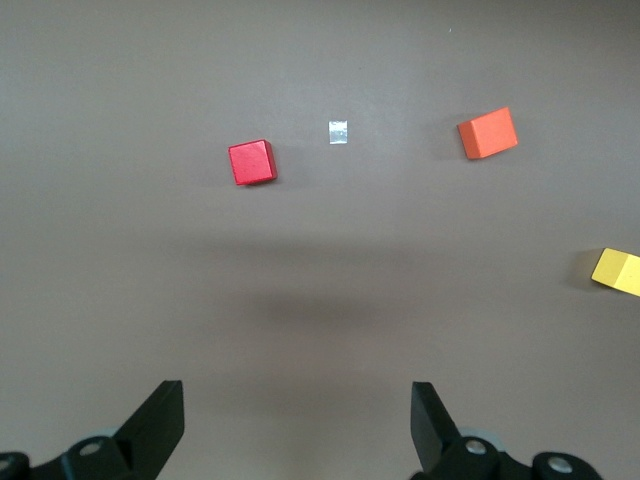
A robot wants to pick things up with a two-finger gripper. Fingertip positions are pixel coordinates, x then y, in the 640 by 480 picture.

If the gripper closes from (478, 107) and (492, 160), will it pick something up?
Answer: Yes

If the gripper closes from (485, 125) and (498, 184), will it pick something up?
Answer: No

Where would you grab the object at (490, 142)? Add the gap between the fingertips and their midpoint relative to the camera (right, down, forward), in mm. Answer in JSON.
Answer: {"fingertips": [[476, 104], [490, 164]], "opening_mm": 80, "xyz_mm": [212, -144, 509]}

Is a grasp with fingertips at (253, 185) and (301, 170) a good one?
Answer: No

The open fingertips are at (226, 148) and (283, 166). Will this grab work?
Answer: Yes

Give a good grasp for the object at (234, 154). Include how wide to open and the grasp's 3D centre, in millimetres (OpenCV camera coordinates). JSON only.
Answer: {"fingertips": [[229, 168], [280, 157]], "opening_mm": 70, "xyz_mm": [-91, -108, 515]}

